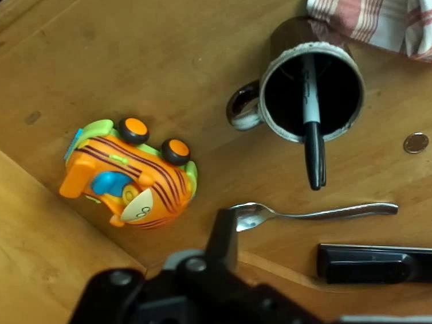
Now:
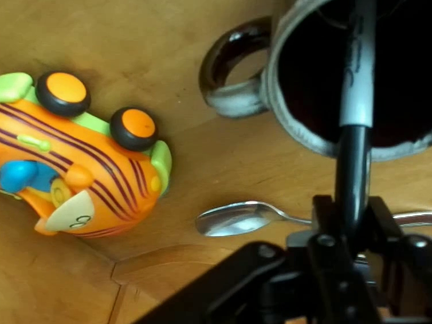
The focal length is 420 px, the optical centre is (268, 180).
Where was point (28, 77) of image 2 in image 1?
[111, 122]
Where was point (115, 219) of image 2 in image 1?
[165, 211]
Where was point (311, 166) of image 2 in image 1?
[290, 173]
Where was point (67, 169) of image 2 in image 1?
[138, 175]
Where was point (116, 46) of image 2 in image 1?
[167, 100]
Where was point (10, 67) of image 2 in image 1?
[97, 117]
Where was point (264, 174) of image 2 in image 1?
[259, 182]
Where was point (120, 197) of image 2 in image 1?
[169, 193]
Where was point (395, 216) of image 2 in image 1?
[350, 208]
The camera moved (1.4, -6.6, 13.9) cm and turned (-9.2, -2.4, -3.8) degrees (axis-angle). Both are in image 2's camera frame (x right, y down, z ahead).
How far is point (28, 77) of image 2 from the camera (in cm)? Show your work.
Match in image 1: (111, 122)
Lens distortion: small
Corrected for the turn = (111, 122) rotated by (9.2, 2.4, 3.8) degrees = (132, 42)
Parallax in x = 132 - 28 = 104 px
Pixels from centre = 132 - 268 = -136 px
Depth = (focal length · move right - pixels from centre · move ahead) / parallax = (420 · 1.4 - (-136) · 13.9) / 104 = (588 - (-1890.4)) / 104 = 2478.4 / 104 = 23.8 cm
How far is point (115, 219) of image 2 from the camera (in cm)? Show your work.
Match in image 1: (165, 211)
Lens distortion: small
Corrected for the turn = (165, 211) rotated by (9.2, 2.4, 3.8) degrees = (184, 137)
Parallax in y = 137 - 219 = -82 px
Pixels from centre = 137 - 180 = -43 px
Depth = (focal length · move down - pixels from centre · move ahead) / parallax = (420 · (-6.6) - (-43) · 13.9) / (-82) = (-2772 - (-597.7)) / (-82) = -2174.3 / (-82) = 26.5 cm
